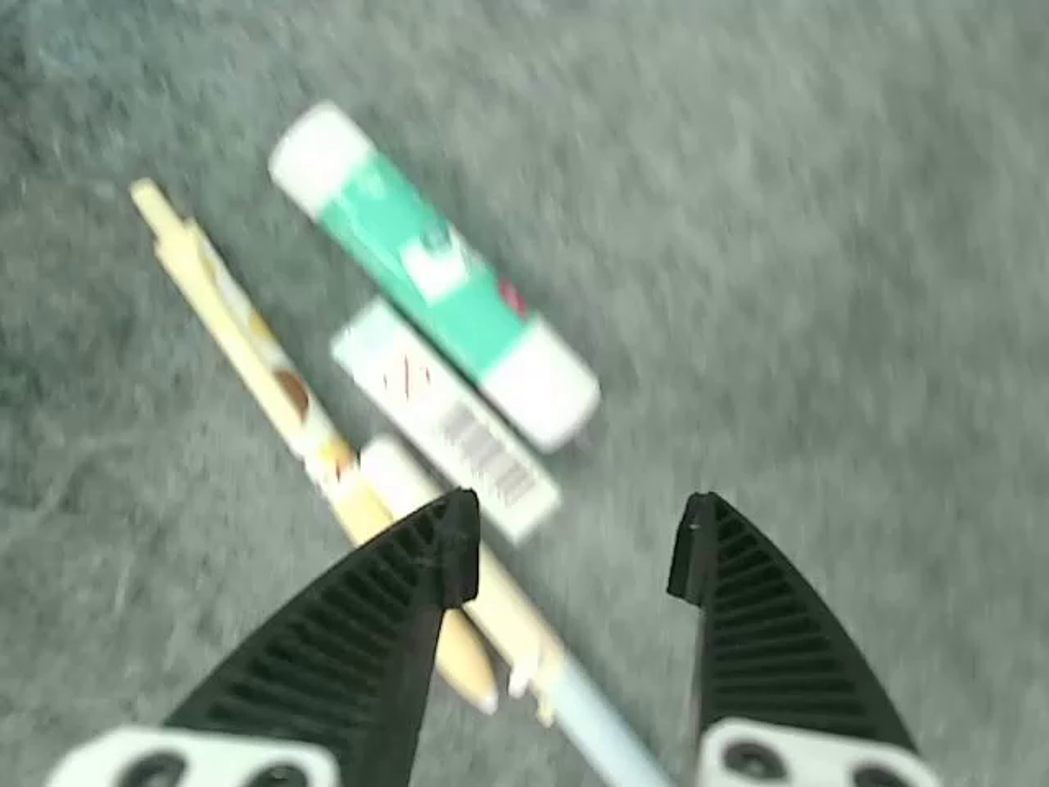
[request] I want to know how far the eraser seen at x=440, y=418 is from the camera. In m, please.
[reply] 0.166 meters
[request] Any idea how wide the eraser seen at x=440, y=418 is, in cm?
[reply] 1.8 centimeters
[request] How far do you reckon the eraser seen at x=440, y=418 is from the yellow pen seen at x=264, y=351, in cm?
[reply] 4.2 centimeters
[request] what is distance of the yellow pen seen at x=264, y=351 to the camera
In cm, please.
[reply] 16.7 centimeters
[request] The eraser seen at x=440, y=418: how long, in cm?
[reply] 6.7 centimeters
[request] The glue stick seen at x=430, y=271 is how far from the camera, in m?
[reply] 0.159 meters
